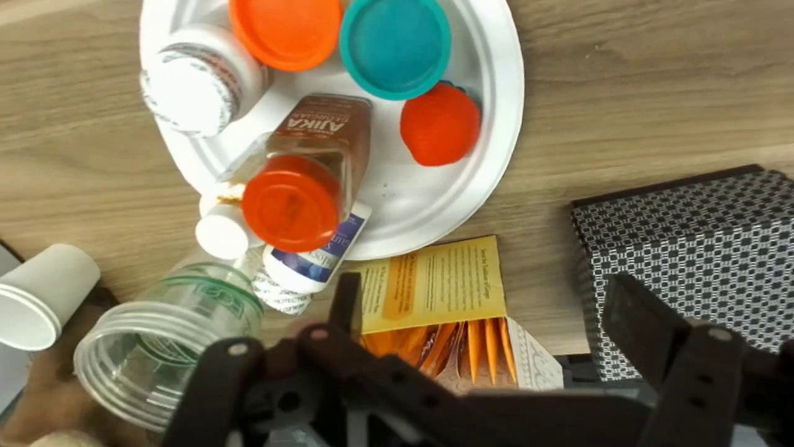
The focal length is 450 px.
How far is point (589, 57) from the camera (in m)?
0.253
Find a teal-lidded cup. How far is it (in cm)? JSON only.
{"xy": [395, 38], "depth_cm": 20.6}
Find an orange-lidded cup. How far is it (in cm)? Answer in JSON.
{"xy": [285, 30], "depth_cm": 20.9}
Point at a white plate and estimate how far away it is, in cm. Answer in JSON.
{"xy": [423, 199], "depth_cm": 30.6}
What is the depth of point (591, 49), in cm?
25.1
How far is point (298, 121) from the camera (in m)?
0.234
